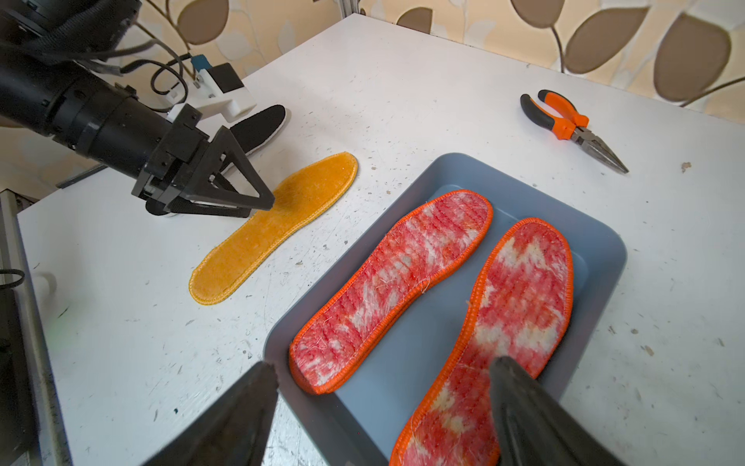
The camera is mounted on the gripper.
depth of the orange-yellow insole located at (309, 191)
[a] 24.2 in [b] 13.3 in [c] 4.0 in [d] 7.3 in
b
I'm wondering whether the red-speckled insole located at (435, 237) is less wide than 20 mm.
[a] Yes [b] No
b
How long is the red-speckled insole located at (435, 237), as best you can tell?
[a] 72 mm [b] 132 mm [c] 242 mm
c
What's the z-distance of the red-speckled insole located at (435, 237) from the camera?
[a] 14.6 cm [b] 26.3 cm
b
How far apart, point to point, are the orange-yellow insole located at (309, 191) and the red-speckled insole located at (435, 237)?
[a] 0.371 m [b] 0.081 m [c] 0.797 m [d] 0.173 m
d
